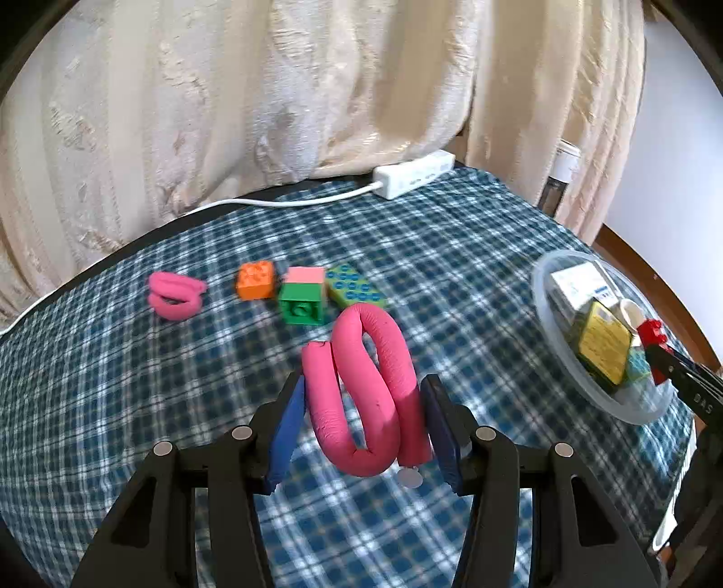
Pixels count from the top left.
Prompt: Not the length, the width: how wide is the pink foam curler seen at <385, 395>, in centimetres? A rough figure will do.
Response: I'd put it at 4 cm.

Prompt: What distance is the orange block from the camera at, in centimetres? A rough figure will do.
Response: Close to 24 cm.

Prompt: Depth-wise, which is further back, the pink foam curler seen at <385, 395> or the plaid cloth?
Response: The more distant is the plaid cloth.

